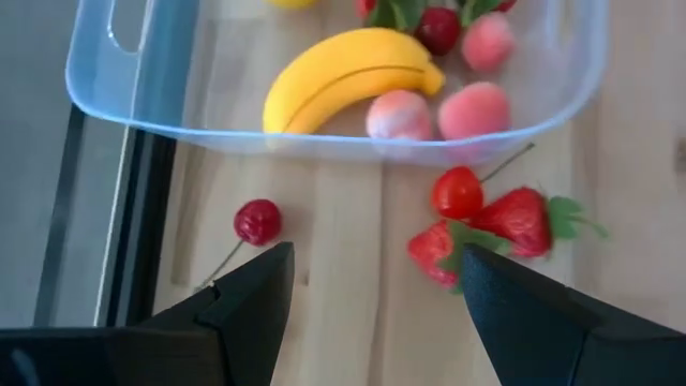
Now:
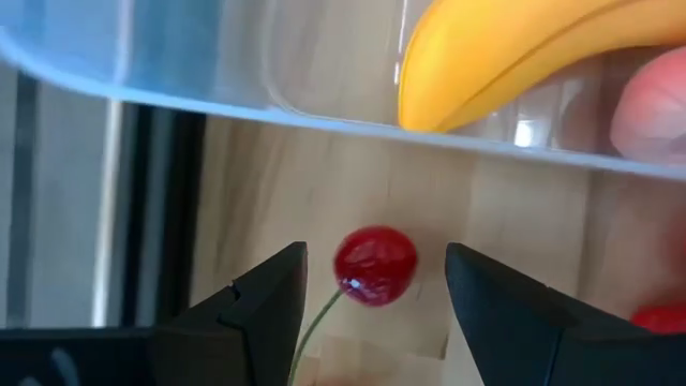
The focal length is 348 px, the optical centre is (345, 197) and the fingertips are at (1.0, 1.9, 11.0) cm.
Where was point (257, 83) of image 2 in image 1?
[200, 121]
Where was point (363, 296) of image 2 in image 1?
[250, 239]
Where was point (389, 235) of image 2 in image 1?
[263, 203]
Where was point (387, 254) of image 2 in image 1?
[261, 214]
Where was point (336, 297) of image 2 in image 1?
[240, 244]
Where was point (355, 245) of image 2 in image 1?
[244, 210]
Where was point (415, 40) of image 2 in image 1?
[269, 93]
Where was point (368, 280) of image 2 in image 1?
[251, 229]
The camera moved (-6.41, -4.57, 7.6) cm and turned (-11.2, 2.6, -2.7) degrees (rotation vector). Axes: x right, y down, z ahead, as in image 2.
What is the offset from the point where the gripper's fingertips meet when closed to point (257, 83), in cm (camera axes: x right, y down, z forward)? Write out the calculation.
Match in image 1: (200, 121)
Lens distortion: small
With the camera's turn undone = (200, 121) rotated by (11.2, -2.6, 2.7) degrees = (176, 35)
Disparity in x = 176 − 257 = -81 px
Pixels from centre = 176 − 345 = -169 px
Depth = (focal length × move right − pixels from centre × move ahead) ÷ disparity = (348 × (-6.41) − (-169) × 7.6) ÷ (-81) = (-2230.68 − (-1284.4)) ÷ (-81) = -946.28 ÷ (-81) = 11.7 cm
Right of the camera = (x − centre x) × depth ÷ focal length = (257 − 345) × 11.7 ÷ 348 = -3.0 cm
Down from the camera = (y − centre y) × depth ÷ focal length = (83 − 197) × 11.7 ÷ 348 = -3.8 cm
From the fingertips = (right, down, depth) − fingertips = (-3.0, -3.8, 11.7) − (1.0, 1.9, 11.0) = (-4.0, -5.7, 0.7) cm
Between the fingers? no
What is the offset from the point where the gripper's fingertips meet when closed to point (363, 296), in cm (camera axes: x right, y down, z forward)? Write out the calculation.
Match in image 1: (250, 239)
Lens distortion: small
With the camera's turn undone = (250, 239) rotated by (11.2, -2.6, 2.7) degrees = (233, 166)
Disparity in x = 233 − 363 = -130 px
Pixels from centre = 233 − 345 = -112 px
Depth = (focal length × move right − pixels from centre × move ahead) ÷ disparity = (348 × (-6.41) − (-112) × 7.6) ÷ (-130) = (-2230.68 − (-851.2)) ÷ (-130) = -1379.48 ÷ (-130) = 10.6 cm
Right of the camera = (x − centre x) × depth ÷ focal length = (363 − 345) × 10.6 ÷ 348 = 0.5 cm
Down from the camera = (y − centre y) × depth ÷ focal length = (296 − 197) × 10.6 ÷ 348 = 3.0 cm
From the fingertips = (right, down, depth) − fingertips = (0.5, 3.0, 10.6) − (1.0, 1.9, 11.0) = (-0.5, 1.1, -0.4) cm
Between the fingers? yes
